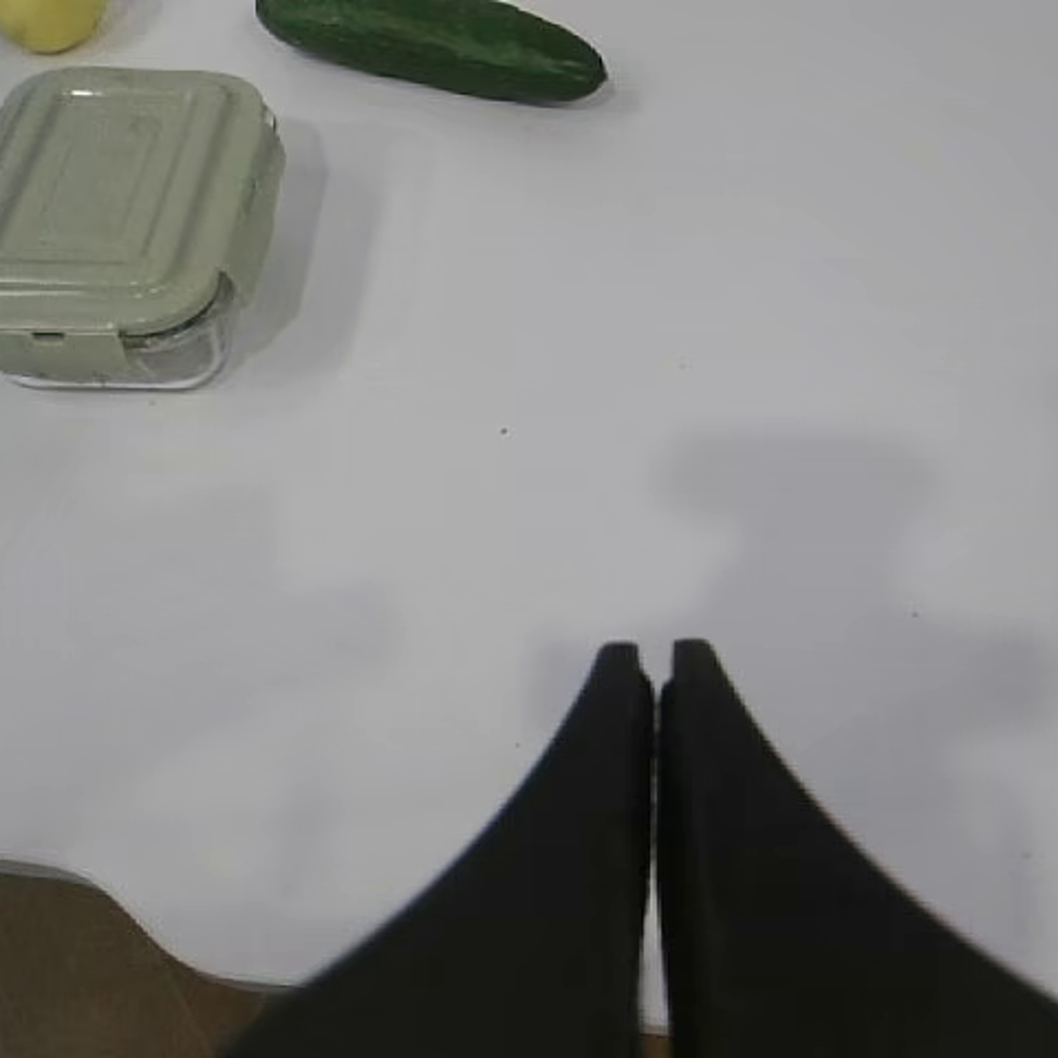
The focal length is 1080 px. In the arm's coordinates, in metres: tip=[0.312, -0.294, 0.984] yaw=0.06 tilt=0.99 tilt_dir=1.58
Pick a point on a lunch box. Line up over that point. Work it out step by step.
Lunch box: pixel (106, 221)
Going straight down, the gripper lands at: (581, 998)
Offset right in the image ≈ -0.177 m
Offset up in the image ≈ 0.252 m
Image right, in the arm's axes = (cos(yaw), sin(yaw)) = (cos(0.06), sin(0.06)) = (0.998, 0.060)
Image up, in the arm's axes = (-sin(yaw), cos(yaw)) = (-0.060, 0.998)
Move = offset right * image right + offset up * image up = -0.177 * (0.998, 0.060) + 0.252 * (-0.060, 0.998) = (-0.192, 0.241) m
Target = tip + move = (0.312, -0.294) + (-0.192, 0.241) = (0.120, -0.053) m
Length of the move = sqrt((-0.192)^2 + 0.241^2) = 0.308 m
Lined up before moving (within 0.02 m)? 0.308 >= 0.02, so no
